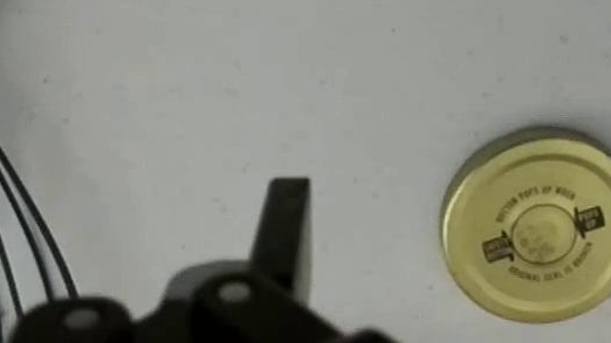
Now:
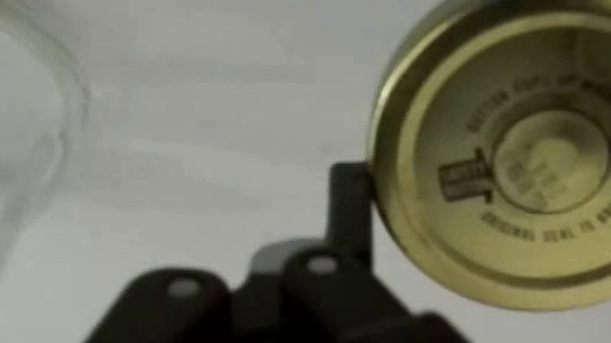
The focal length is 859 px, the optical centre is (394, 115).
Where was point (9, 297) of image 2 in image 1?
out of view
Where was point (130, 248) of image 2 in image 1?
out of view
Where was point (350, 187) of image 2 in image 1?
on the gripper
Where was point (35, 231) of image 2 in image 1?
out of view
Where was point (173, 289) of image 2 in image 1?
on the gripper
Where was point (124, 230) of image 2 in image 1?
out of view
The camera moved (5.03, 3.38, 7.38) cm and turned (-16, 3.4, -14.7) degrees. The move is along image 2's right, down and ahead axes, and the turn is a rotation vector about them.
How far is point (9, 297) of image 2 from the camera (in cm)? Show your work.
Match in image 1: out of view, so can't triangulate
Depth ≈ 30.5 cm
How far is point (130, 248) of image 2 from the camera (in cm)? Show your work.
Match in image 1: out of view, so can't triangulate
Depth ≈ 29.2 cm
